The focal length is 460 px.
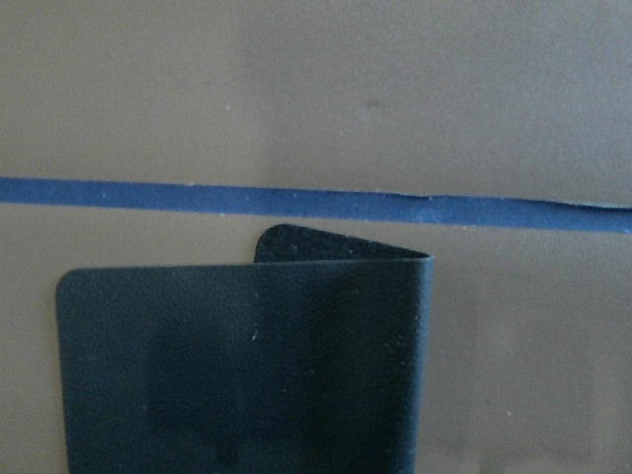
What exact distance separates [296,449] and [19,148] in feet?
0.502

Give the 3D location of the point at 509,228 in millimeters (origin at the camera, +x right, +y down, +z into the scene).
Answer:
(65, -2, 154)

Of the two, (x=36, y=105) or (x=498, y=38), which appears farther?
(x=36, y=105)

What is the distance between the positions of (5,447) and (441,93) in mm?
216

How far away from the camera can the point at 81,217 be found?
0.172 metres

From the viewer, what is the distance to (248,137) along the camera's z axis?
163 millimetres

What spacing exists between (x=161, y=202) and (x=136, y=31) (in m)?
0.063

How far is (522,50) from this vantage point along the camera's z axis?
0.151 meters

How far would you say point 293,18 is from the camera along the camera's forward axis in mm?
159

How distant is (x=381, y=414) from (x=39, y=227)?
0.145m

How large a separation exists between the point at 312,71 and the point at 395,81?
0.029 m

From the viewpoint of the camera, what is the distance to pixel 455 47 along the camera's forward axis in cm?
15.3

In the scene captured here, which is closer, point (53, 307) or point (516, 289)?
point (516, 289)

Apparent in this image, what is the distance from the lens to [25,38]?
17.2 centimetres

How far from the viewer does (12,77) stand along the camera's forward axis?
0.568ft

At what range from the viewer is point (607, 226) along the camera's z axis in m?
0.150

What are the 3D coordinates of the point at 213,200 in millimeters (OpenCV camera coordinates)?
(-38, -13, 166)

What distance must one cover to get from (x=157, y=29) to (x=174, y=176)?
0.053 m

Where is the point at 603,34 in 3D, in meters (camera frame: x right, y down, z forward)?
(0.093, -0.066, 0.148)

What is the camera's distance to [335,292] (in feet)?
0.514

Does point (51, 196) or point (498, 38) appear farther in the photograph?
point (51, 196)
